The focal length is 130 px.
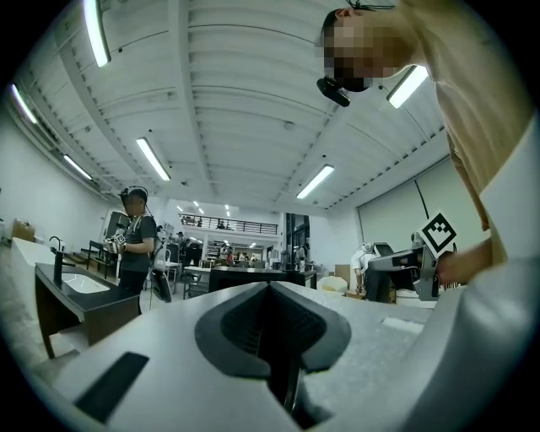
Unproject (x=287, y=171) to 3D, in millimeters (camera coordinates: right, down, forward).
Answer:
(403, -1036, 2821)

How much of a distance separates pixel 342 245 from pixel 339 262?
58.2cm

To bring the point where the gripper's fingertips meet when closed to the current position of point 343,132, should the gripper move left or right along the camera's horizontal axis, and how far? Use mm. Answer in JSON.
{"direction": "right", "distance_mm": 1215}

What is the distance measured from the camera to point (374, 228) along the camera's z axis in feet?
9.61

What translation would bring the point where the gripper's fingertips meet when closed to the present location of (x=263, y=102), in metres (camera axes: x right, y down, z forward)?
(-0.093, -1.618, 1.280)

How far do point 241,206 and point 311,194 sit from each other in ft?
7.27

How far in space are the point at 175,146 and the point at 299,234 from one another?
16.582 ft

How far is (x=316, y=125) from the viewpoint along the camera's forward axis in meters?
1.67

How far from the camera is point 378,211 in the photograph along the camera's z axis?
111.37 inches

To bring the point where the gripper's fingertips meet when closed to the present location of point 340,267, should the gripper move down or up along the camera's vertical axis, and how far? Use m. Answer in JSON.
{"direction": "down", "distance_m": 1.621}

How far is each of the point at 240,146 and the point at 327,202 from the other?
10.783ft

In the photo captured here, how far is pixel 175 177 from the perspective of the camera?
9.665ft

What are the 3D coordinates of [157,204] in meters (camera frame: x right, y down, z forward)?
(-3.580, -0.378, 3.253)

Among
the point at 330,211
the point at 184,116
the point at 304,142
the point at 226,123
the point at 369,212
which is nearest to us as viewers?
the point at 184,116

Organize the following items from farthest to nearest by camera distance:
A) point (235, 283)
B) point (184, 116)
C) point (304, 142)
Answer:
point (304, 142) > point (184, 116) > point (235, 283)

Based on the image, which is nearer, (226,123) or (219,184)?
(226,123)

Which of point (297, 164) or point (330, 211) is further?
point (330, 211)

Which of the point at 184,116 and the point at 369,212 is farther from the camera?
the point at 369,212

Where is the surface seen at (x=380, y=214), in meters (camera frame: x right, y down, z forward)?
(2.954, -0.046, 2.773)

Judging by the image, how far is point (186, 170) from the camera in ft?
8.91

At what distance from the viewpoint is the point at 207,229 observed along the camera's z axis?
13.584ft

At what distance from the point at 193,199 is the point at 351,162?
14.504ft

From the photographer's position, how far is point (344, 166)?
97.73 inches

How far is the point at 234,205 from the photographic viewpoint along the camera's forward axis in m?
3.96

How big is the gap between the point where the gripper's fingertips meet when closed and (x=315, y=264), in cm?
534.3

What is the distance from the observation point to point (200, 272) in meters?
2.83

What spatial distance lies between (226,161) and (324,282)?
4.24m
